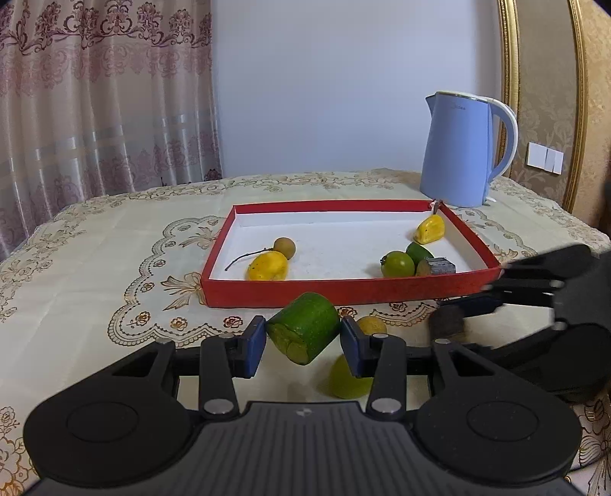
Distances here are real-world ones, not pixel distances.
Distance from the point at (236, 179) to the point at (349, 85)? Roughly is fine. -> 77cm.
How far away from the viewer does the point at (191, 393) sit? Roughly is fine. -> 18cm.
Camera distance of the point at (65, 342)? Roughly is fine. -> 21cm.
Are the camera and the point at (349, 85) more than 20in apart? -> Yes.
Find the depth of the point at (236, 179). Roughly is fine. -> 64cm.
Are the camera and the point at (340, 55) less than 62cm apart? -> No.
